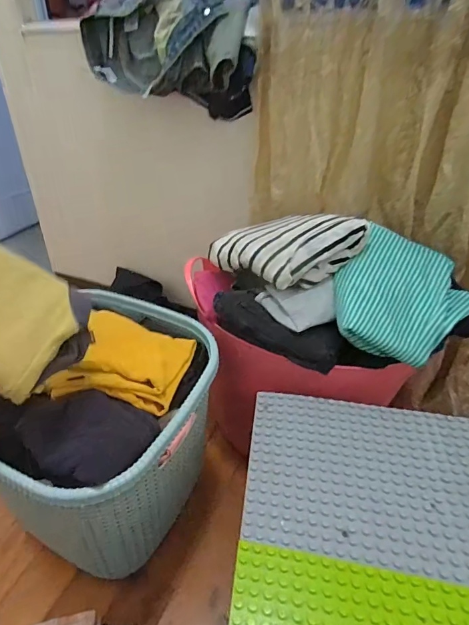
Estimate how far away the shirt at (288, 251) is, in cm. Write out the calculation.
Edges: (207, 257), (366, 242)
True size ~ 29.0 cm
Size in the image = sqrt((366 - 207)**2 + (257 - 242)**2) = 160 px
Focal length ~ 410 px
Depth = focal length * true size / size in the image = 410 * 29.0 / 160 = 74.3 cm
